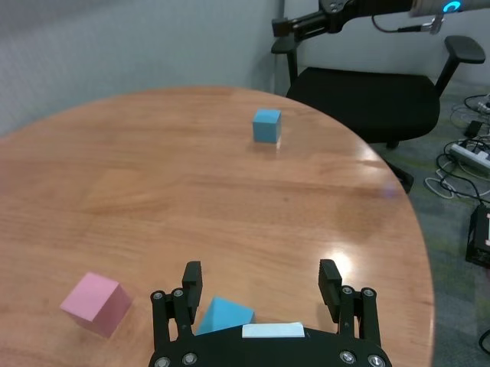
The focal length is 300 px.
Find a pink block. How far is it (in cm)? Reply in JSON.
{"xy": [97, 303], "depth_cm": 20.7}
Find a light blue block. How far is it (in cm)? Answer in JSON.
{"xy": [268, 118], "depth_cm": 36.9}
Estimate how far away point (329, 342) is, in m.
0.10
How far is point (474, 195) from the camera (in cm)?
131.3
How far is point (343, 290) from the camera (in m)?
0.15
